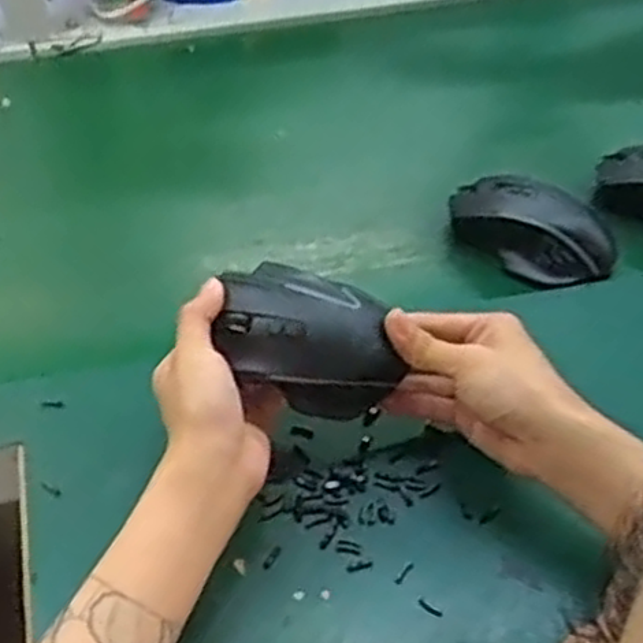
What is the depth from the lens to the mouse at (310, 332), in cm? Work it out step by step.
Edges: (219, 312), (409, 371)
Actual size parallel to the image plane ≈ 10.9 cm
Apparent size = √((409 - 219)² + (371 - 312)²) = 199 px
Focal length ≈ 960 px
Distance from the camera = focal length · actual size / apparent size = 960 · 10.9 / 199 = 52.6 cm
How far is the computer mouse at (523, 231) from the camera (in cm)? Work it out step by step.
Edges: (452, 193), (611, 273)
Actual size parallel to the image plane ≈ 12.0 cm
Apparent size = √((611 - 452)² + (273 - 193)²) = 178 px
Distance from the camera = focal length · actual size / apparent size = 960 · 12.0 / 178 = 64.7 cm
